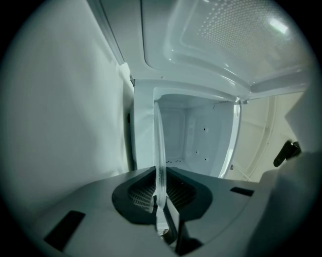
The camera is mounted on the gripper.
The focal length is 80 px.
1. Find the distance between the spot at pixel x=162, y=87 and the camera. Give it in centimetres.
Around 10.0 cm.
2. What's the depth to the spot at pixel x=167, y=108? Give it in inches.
Around 14.1 in.
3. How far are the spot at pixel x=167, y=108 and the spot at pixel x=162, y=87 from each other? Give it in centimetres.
The distance is about 26.2 cm.
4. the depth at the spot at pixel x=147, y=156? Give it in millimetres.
Looks like 111 mm.
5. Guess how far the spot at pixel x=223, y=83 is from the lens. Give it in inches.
I'd estimate 3.1 in.
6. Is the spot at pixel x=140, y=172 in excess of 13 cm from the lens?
no
